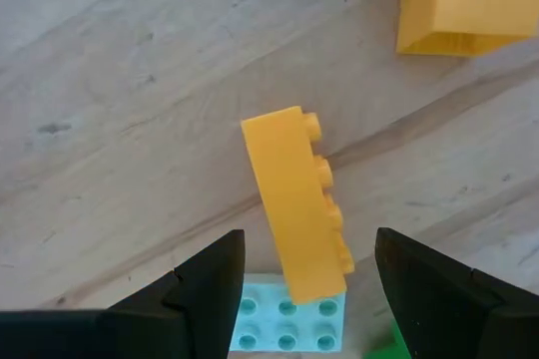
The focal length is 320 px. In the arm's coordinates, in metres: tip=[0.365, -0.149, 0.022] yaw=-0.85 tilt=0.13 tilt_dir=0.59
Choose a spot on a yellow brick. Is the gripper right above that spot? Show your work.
Yellow brick: at (296, 203)
Where the gripper would land: (307, 239)
Offset right in the picture ≈ -0.004 m
Offset up in the picture ≈ 0.013 m
Picture right, in the arm's axes = (cos(yaw), sin(yaw)) = (cos(-0.85), sin(-0.85)) = (0.660, -0.751)
Picture up, in the arm's axes = (-sin(yaw), cos(yaw)) = (0.751, 0.660)
Move = offset right × picture right + offset up × picture up = -0.004 × (0.660, -0.751) + 0.013 × (0.751, 0.660) = (0.007, 0.012) m
Target = tip + move = (0.365, -0.149) + (0.007, 0.012) = (0.372, -0.137) m
Length of the move = √(0.007² + 0.012²) = 0.014 m
Lined up (within 0.02 m)? 0.014 < 0.02, so yes
